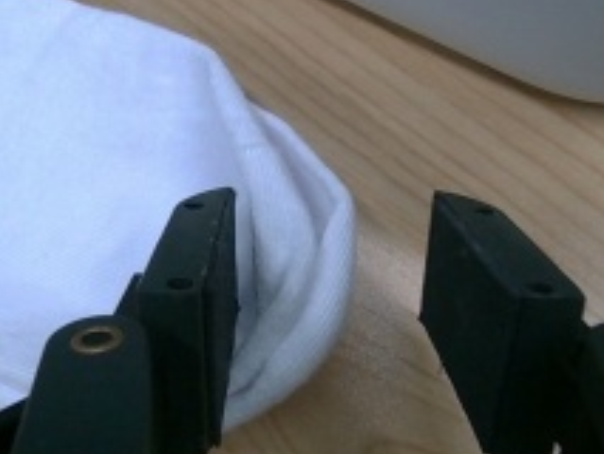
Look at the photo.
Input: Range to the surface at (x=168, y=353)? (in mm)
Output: 71 mm
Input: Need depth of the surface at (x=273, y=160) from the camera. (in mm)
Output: 108 mm
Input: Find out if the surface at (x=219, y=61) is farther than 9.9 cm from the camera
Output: yep
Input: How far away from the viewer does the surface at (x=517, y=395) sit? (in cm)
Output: 7.4 cm
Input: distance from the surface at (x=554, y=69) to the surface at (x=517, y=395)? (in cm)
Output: 8.2 cm
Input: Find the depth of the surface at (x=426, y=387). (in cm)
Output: 11.4 cm
